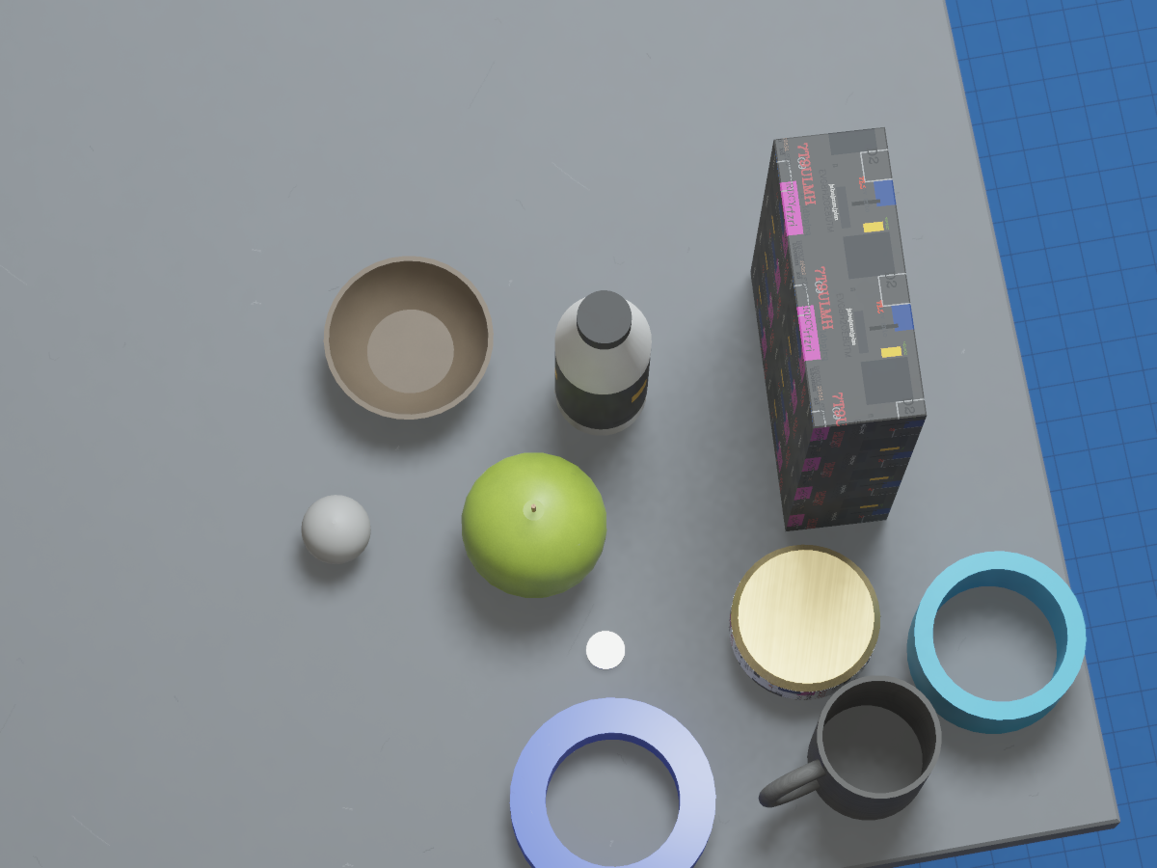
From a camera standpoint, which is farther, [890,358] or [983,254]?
[983,254]

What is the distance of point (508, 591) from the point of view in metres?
2.12

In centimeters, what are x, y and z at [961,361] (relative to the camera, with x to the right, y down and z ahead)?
(22.4, -4.3, 220.1)

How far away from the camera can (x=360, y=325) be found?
219.3 cm

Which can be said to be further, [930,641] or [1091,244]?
[1091,244]

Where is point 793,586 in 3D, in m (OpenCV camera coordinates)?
(0.122, 0.087, 2.132)

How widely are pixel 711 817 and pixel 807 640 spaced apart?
11.3cm

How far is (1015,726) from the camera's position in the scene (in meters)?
2.13

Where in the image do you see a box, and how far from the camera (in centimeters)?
(836, 329), 194.9 centimeters

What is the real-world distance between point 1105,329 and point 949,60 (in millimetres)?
975

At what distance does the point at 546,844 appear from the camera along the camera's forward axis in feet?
6.91

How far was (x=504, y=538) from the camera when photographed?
6.890 feet

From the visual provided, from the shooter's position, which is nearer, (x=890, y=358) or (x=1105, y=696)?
(x=890, y=358)

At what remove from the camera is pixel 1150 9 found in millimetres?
3255

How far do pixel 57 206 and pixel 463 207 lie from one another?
240mm

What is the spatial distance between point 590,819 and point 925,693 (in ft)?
0.67

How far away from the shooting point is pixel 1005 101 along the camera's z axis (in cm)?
323.4

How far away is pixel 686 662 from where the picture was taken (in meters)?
2.16
